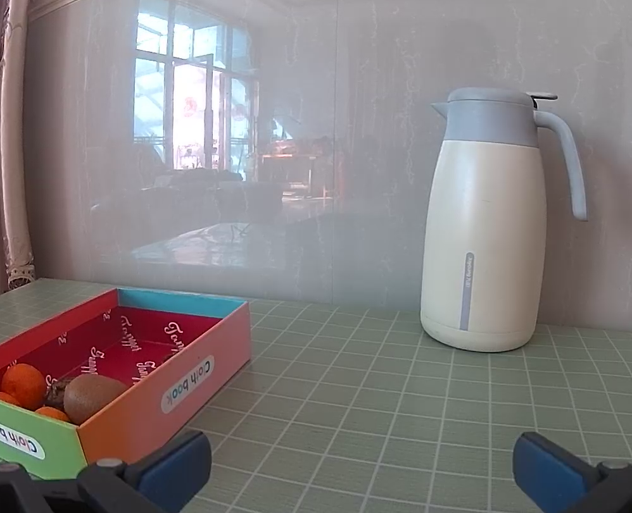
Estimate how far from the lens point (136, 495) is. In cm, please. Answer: About 7.1 cm.
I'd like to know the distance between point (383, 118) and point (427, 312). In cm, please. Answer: About 24.4 cm.
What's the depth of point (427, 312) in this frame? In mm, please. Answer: About 471 mm.
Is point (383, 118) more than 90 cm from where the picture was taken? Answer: No.
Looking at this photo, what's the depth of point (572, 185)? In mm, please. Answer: About 396 mm.
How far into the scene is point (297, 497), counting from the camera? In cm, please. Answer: About 24.5 cm.
